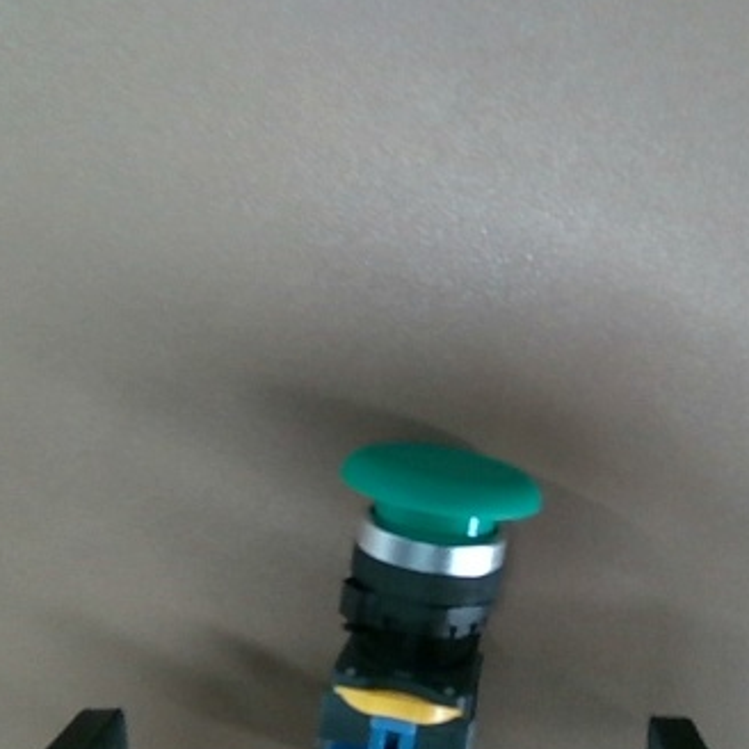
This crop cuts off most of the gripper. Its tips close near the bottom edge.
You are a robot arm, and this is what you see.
Shift needed to aim at the button seen at (414, 619), excluding any forward motion? No need to be exact.
right by 4 millimetres, up by 22 millimetres
